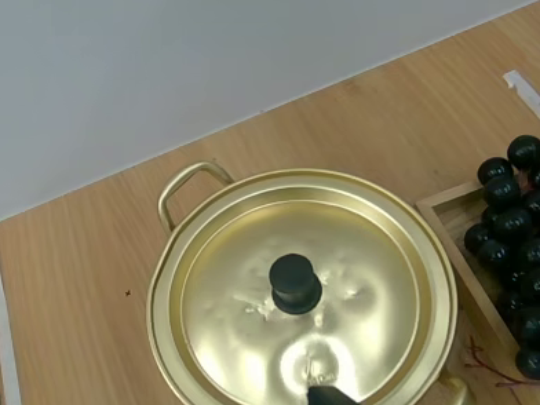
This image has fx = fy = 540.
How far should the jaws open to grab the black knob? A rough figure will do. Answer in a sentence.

The width of the black knob is 25 mm.

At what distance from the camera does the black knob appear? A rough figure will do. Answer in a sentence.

In camera coordinates, the black knob has a depth of 274 mm.

